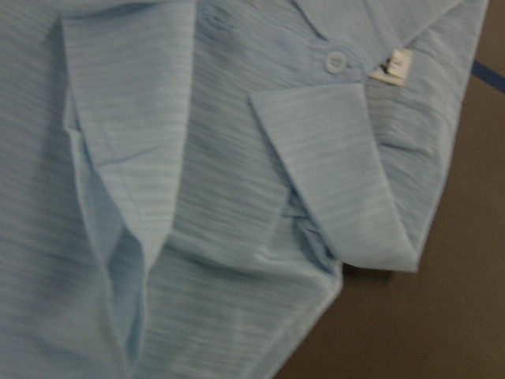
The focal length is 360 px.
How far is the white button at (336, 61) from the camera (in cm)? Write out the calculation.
Real size ≈ 1.2 cm
Edge pixels: (336, 51), (336, 73)
Size in pixels = 73 - 51 = 22 px
Distance = focal length · real size / size in pixels = 360 · 1.2 / 22 = 19.6 cm
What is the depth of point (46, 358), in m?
0.149
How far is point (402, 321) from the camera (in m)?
0.190
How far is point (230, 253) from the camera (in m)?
0.172
